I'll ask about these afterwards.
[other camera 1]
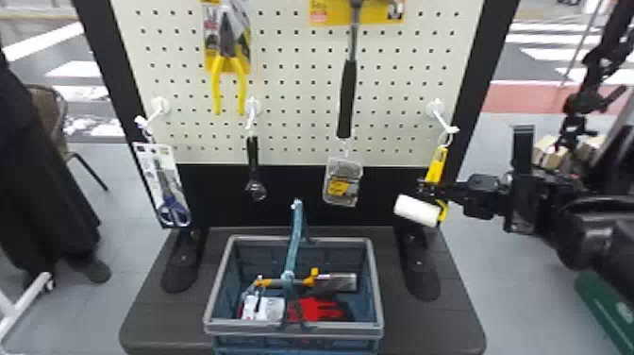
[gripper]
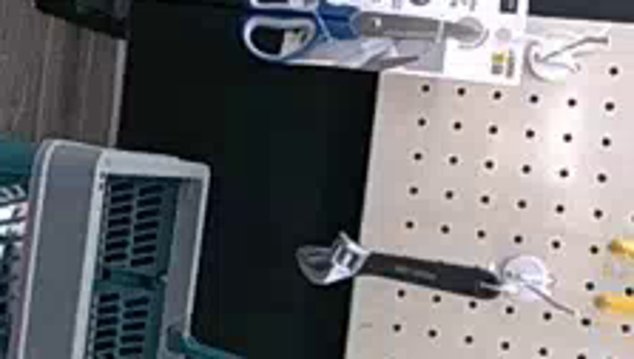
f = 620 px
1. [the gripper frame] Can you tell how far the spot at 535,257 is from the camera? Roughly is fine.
Roughly 0.51m.
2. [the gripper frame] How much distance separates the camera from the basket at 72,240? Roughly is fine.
Roughly 0.26m.
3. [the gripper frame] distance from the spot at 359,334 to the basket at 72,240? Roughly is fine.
Roughly 0.29m in a straight line.
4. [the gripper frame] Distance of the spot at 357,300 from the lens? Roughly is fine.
0.50m, roughly.
